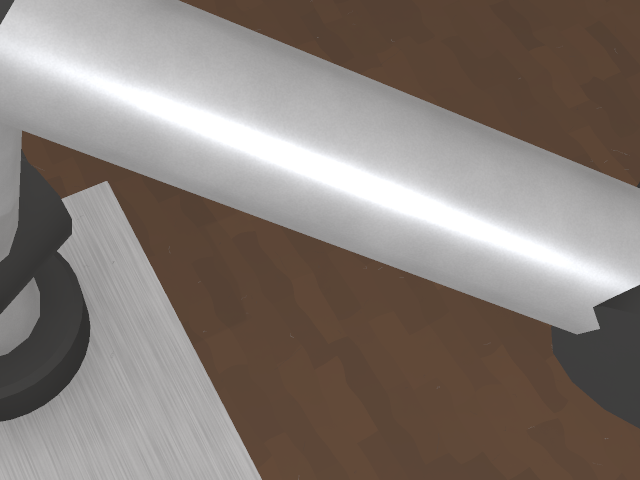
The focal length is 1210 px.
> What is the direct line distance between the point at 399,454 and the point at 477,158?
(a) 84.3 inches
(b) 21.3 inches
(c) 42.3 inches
c
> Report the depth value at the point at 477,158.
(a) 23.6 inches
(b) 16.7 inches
b
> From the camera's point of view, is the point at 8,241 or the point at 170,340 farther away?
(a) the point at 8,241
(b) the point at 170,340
b
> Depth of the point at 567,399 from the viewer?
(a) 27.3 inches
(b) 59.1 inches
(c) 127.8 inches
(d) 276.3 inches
b
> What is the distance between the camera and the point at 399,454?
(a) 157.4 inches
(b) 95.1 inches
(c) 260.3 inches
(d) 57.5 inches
d
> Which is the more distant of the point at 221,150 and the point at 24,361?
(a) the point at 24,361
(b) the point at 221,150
a
